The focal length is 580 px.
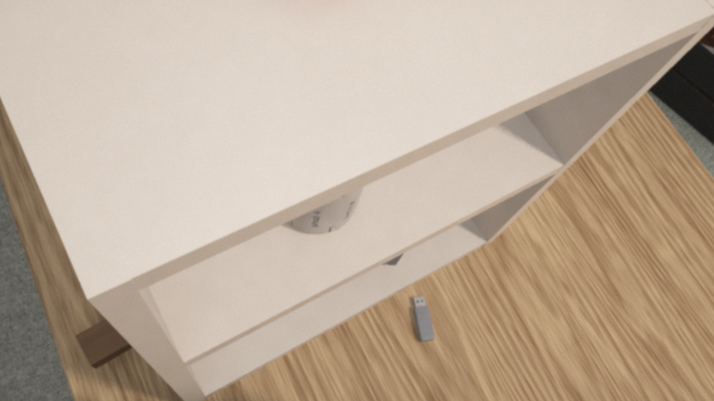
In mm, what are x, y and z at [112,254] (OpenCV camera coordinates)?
(-95, 21, 226)

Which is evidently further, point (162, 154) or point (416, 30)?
point (416, 30)

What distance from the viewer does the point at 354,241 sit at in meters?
0.449

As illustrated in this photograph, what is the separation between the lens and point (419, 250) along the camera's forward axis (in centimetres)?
66.1

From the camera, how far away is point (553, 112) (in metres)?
0.496

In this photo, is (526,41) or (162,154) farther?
(526,41)

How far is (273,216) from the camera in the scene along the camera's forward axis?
0.247 metres

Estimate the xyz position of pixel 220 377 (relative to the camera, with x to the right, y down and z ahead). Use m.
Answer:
(-0.133, 0.173, 0.570)

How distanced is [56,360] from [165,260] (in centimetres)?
125.7

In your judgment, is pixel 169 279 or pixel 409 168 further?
pixel 409 168

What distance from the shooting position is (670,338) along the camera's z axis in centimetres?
68.3

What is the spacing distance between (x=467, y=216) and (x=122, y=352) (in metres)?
0.366

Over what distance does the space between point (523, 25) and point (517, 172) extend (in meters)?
0.205

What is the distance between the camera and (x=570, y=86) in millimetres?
314

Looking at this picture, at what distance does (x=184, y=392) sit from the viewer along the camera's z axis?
1.594 ft

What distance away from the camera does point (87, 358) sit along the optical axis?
0.555 m

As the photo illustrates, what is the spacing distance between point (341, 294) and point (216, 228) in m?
0.399

